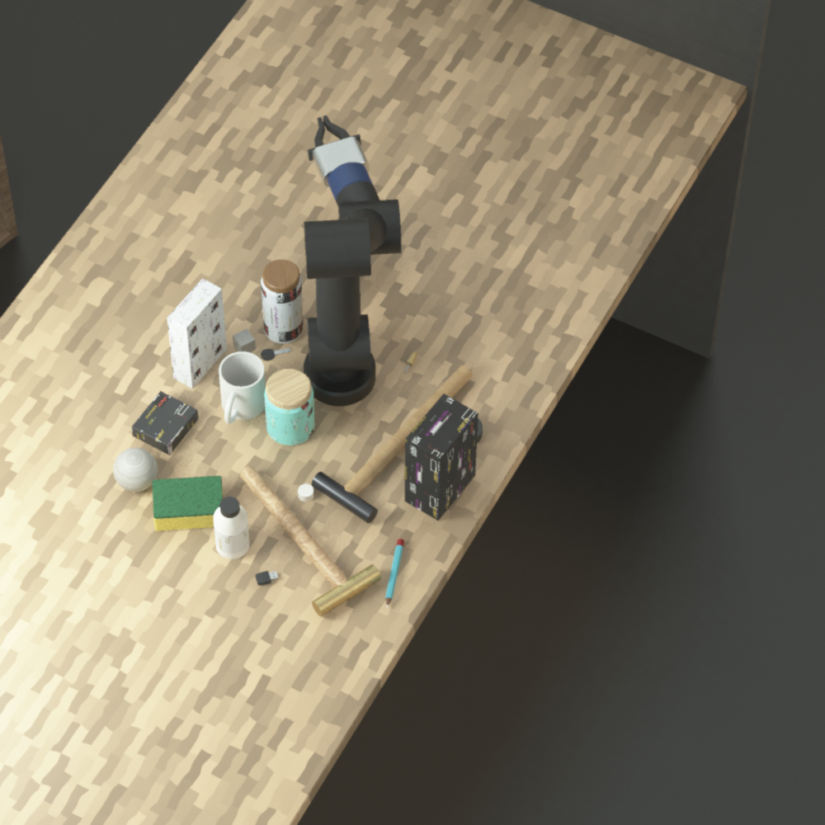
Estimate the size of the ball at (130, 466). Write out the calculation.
Physical size ≈ 6.5 cm
Edges: (115, 459), (154, 479)
Apparent size = √((154 − 115)² + (479 − 459)²) = 44 px
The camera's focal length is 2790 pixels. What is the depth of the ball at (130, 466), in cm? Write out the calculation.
Distance from the camera = focal length × physical size / apparent size = 2790 × 6.5 / 44 = 412.2 cm
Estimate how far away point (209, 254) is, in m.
4.568
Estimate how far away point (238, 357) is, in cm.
435.6
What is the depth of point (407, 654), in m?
5.043
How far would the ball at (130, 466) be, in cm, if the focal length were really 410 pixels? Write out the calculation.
Distance from the camera = focal length × physical size / apparent size = 410 × 6.5 / 44 = 60.6 cm
